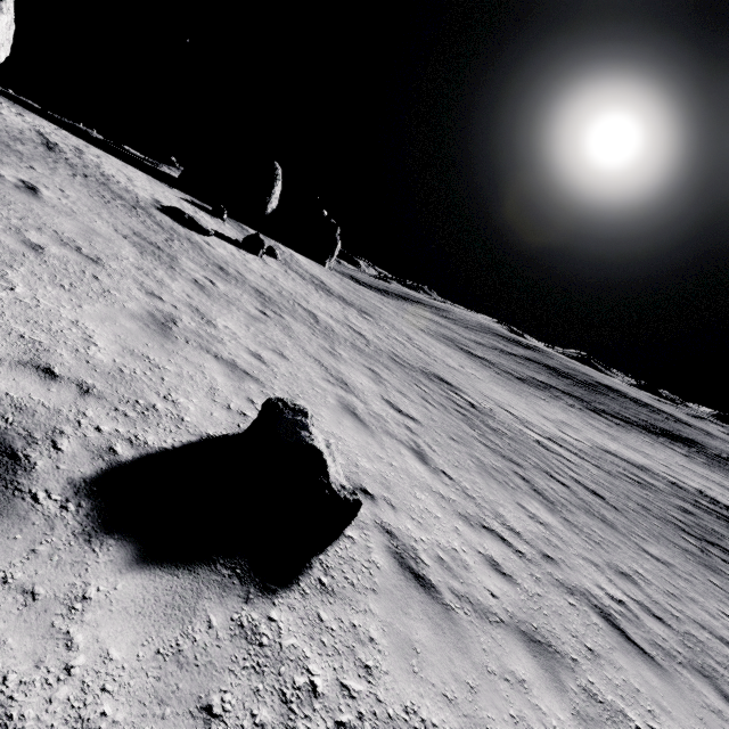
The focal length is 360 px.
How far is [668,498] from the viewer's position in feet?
59.4

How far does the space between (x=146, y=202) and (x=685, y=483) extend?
34370 millimetres

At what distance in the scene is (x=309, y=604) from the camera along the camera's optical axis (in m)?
3.19

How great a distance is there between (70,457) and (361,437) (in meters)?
4.72

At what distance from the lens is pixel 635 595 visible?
736cm

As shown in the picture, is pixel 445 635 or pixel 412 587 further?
pixel 412 587

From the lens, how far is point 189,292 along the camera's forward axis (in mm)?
9172

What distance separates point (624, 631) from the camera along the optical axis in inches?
231

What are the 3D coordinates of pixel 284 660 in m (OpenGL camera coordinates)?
(-0.59, -2.16, -2.66)

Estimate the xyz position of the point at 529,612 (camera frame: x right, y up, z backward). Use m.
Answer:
(2.25, -3.38, -4.97)

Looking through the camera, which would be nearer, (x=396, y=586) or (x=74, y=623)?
(x=74, y=623)

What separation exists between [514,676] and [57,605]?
4.17 m

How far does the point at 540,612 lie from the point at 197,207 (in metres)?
28.8

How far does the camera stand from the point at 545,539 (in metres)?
7.53

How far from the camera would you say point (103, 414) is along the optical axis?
3818 mm

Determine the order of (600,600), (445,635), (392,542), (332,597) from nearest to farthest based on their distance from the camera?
(332,597) < (445,635) < (392,542) < (600,600)

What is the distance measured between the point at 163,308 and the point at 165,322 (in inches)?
29.9

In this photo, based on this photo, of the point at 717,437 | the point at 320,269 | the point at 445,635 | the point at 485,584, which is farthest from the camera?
the point at 717,437

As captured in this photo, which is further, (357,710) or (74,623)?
(357,710)

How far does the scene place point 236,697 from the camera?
2299mm

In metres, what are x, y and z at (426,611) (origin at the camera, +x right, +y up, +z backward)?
(0.67, -2.65, -3.92)

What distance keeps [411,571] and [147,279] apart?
7947 millimetres

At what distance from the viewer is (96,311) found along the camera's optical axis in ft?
18.4
